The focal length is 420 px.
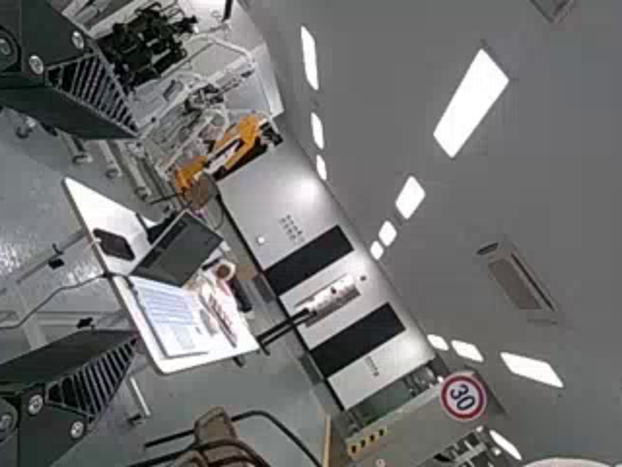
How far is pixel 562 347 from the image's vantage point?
3.986m

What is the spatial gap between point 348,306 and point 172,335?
8.021 metres

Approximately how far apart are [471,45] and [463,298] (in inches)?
149.11

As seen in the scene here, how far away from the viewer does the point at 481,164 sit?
3.457m

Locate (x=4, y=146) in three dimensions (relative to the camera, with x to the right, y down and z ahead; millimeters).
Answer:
(-1806, -511, 2359)

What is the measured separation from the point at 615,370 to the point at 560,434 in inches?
97.72

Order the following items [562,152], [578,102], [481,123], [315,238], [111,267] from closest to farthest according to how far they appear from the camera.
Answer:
1. [111,267]
2. [578,102]
3. [562,152]
4. [481,123]
5. [315,238]

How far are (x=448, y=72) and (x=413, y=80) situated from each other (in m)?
0.576

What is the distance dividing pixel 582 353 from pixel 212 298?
341.4 centimetres

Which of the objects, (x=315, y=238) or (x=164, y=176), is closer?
(x=164, y=176)

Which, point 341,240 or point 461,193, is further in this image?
point 341,240

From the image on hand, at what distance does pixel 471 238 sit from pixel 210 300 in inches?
136.14

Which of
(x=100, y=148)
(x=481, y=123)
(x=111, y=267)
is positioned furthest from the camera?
(x=100, y=148)

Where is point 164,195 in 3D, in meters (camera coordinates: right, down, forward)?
(-1.824, -0.470, 5.125)

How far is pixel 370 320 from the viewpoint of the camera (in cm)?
901.7

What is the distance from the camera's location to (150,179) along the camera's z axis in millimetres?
4996

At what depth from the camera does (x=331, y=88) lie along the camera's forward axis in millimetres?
5665

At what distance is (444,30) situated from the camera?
285.3cm

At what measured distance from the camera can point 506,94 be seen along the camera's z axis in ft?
8.819

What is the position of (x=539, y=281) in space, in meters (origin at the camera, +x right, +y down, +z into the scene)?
(1.924, 0.404, 3.681)

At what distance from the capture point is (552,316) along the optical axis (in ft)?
12.306

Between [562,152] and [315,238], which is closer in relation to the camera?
[562,152]

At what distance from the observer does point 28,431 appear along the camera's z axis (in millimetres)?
111
